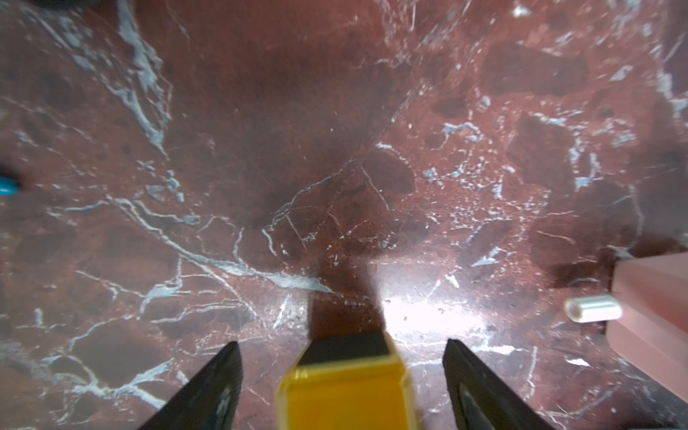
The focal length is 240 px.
(1) How far is the surface at (426,231) from where the picture was taken?
Solution: 128 mm.
(2) How far is the surface at (349,331) from where the picture was taken?
Solution: 138 mm.
(3) How far is the surface at (257,303) from where the picture was taken?
Solution: 132 mm.
(4) How far is the surface at (237,313) from where the picture was taken?
Solution: 133 mm.
(5) How far is the surface at (444,293) from where the picture was taken?
Solution: 136 mm.
(6) How far is the surface at (160,170) from where the picture was taken?
Solution: 116 mm.
(7) What's the distance to the surface at (258,48) from the camera position?
Solution: Somewhere near 108 mm.
